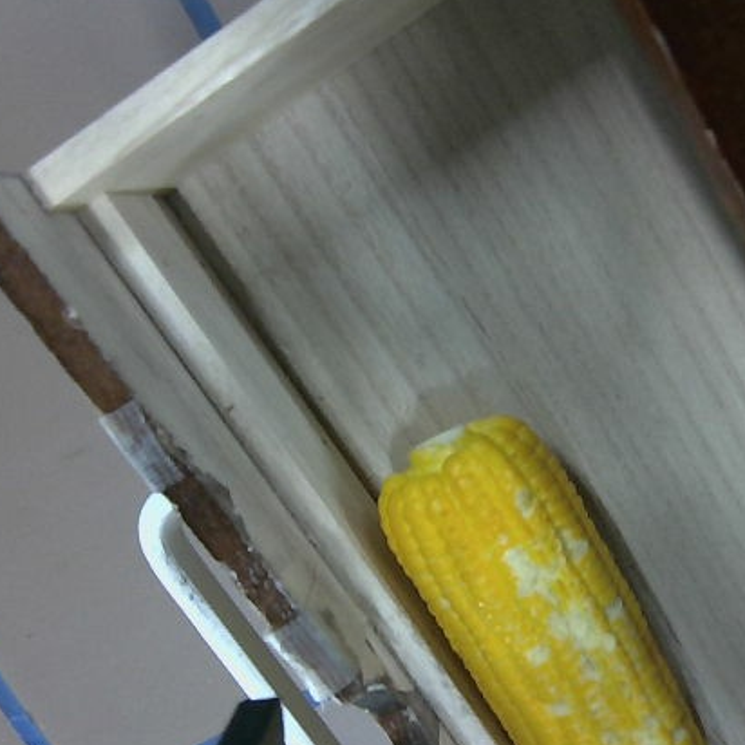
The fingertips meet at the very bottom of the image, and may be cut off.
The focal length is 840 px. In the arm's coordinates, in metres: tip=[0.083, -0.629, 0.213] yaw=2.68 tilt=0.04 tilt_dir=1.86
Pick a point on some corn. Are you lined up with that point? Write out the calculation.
Corn: pixel (494, 539)
Where the gripper would land: (515, 614)
Offset right in the picture ≈ -0.005 m
Offset up in the picture ≈ 0.019 m
Picture right, in the arm's axes = (cos(yaw), sin(yaw)) = (cos(2.68), sin(2.68)) = (-0.895, 0.445)
Picture up, in the arm's axes = (-sin(yaw), cos(yaw)) = (-0.445, -0.895)
Move = offset right * picture right + offset up * picture up = -0.005 * (-0.895, 0.445) + 0.019 * (-0.445, -0.895) = (-0.004, -0.019) m
New position = tip + move = (0.083, -0.629) + (-0.004, -0.019) = (0.079, -0.648) m
Distance to move = sqrt((-0.004)^2 + (-0.019)^2) = 0.019 m
Lined up (within 0.02 m)? 0.019 < 0.02, so yes
